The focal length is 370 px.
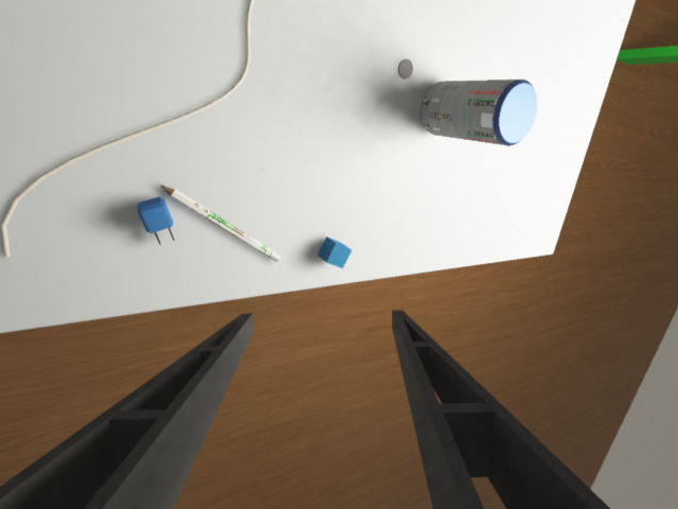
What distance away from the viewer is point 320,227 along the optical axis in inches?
17.99

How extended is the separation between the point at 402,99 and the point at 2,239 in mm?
419

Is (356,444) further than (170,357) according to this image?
Yes

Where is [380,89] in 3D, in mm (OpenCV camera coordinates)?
(49, -193, 428)

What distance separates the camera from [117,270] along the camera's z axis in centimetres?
36.6

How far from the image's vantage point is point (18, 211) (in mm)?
314

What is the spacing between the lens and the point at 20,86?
11.32 inches

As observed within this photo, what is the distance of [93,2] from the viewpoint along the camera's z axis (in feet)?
0.949

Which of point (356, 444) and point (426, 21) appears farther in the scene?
point (356, 444)

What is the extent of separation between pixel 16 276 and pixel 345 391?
58.39 inches

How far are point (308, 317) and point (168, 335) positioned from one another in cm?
47.9

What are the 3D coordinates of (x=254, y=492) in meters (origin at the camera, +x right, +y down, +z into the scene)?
(-0.363, 1.032, 1.605)

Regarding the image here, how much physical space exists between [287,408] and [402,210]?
1.261 m

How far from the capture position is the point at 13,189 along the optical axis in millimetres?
307

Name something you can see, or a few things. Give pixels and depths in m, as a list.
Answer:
- plug (155, 215): 0.339 m
- coin (405, 68): 0.431 m
- cube (334, 252): 0.448 m
- can (481, 110): 0.380 m
- pencil (220, 223): 0.388 m

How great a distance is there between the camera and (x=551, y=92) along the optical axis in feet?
1.856

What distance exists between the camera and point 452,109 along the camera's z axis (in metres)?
0.414

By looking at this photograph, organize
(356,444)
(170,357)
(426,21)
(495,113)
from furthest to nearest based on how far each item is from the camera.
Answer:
(356,444), (170,357), (426,21), (495,113)
